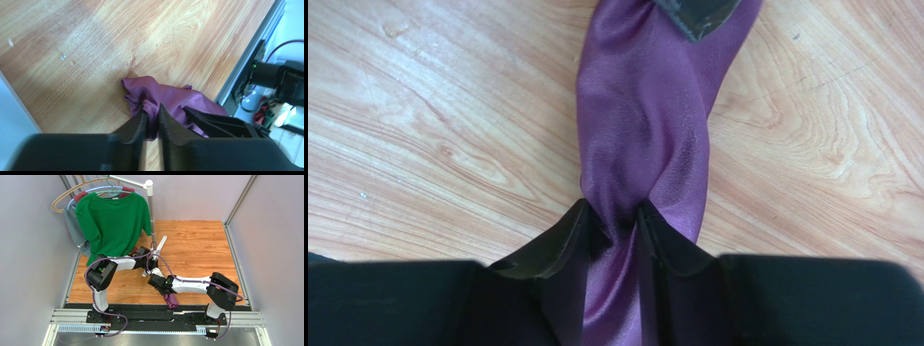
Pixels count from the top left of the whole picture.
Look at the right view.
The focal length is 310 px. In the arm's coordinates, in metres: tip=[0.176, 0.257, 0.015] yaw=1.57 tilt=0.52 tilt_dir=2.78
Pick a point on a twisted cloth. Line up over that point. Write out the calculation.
Twisted cloth: at (641, 122)
Spot straight below the gripper: (610, 207)
Error right in the picture ~ 0.014 m
Error up in the picture ~ 0.042 m
Picture right, in the arm's axes = (cos(yaw), sin(yaw)) = (cos(1.57), sin(1.57)) = (0.001, 1.000)
Picture up, in the arm's axes = (-sin(yaw), cos(yaw)) = (-1.000, 0.001)
Move = error right * picture right + error up * picture up = 0.014 * (0.001, 1.000) + 0.042 * (-1.000, 0.001) = (-0.042, 0.014) m
Target = tip + move = (0.176, 0.257) + (-0.042, 0.014) = (0.134, 0.271) m
Length of the move = sqrt((-0.042)**2 + 0.014**2) = 0.044 m
Lined up already (within 0.02 m)? 0.044 >= 0.02, so no
